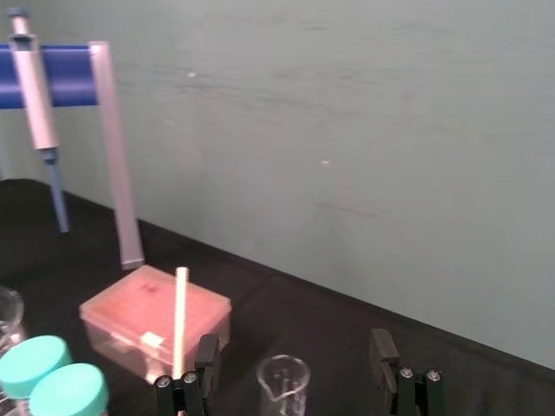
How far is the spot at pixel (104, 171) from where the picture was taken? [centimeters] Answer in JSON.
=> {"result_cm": 109.4}
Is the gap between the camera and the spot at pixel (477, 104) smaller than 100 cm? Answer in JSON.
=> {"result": true}
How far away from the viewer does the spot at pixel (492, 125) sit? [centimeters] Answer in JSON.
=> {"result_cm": 55.4}
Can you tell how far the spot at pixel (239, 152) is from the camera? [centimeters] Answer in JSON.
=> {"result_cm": 81.1}
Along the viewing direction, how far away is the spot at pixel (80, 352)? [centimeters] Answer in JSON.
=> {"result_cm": 36.7}
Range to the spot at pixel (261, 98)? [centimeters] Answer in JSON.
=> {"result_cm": 73.4}
